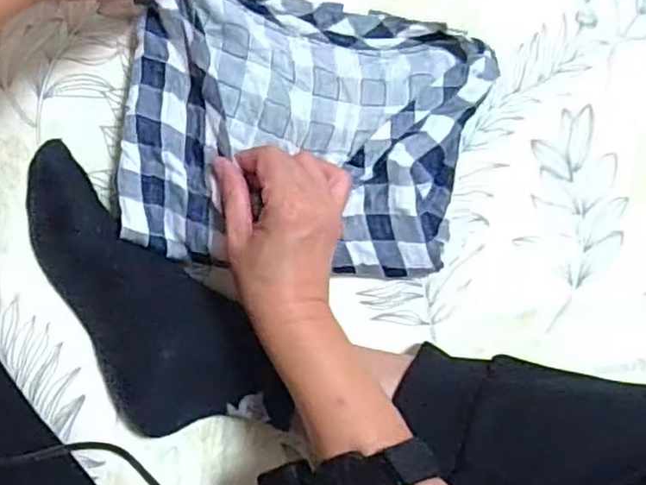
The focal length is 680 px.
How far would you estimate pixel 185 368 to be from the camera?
463 mm

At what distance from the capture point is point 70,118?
474 millimetres

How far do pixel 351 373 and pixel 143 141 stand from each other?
20.3 centimetres

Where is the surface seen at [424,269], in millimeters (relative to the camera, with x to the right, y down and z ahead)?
(70, 19, 490)

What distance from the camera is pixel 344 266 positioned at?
485mm

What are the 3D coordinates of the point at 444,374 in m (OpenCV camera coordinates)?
(0.080, 0.088, 0.470)

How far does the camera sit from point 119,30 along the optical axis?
1.588 ft

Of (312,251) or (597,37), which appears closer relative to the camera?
(312,251)

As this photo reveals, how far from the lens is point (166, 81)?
1.500 feet

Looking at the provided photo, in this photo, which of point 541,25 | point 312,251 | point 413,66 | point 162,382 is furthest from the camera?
point 541,25

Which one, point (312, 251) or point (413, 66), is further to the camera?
point (413, 66)

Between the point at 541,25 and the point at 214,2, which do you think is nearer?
the point at 214,2

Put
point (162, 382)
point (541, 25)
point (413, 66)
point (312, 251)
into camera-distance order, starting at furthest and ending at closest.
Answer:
point (541, 25), point (413, 66), point (162, 382), point (312, 251)

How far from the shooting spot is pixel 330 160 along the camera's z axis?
1.583 ft

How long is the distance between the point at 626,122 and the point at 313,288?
0.999ft

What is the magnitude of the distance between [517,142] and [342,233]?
0.17 metres

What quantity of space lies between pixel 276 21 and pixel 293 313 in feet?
0.69

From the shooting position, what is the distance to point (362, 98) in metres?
0.49

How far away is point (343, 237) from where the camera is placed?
475mm

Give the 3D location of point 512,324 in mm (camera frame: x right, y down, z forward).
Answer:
(140, 61, 530)

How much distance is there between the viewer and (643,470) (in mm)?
415

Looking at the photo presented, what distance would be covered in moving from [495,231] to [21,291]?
0.35 meters

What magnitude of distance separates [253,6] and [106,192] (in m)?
0.17
